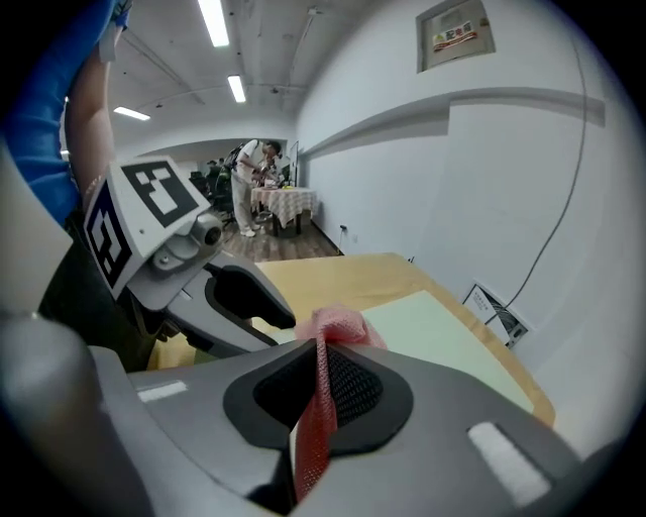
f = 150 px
Quick one: depth of point [196, 329]? No need to be exact. -> 77 millimeters
Where along the depth axis is point [273, 251], counting from the camera? No need to be exact. -> 1974 millimeters
If you stretched a string from point [346, 321] straight to point [214, 255], how long would it be? No need to be exact. -> 130 millimeters
Find the depth of point [382, 251]. No need to be exact. -> 1150 millimeters
Measure the straight-line distance from point [382, 251] to point [265, 225]. No need to be exact. -> 2322 millimeters
What's the z-distance of point [346, 321] from the camera? No need to be exact. -> 107 millimeters
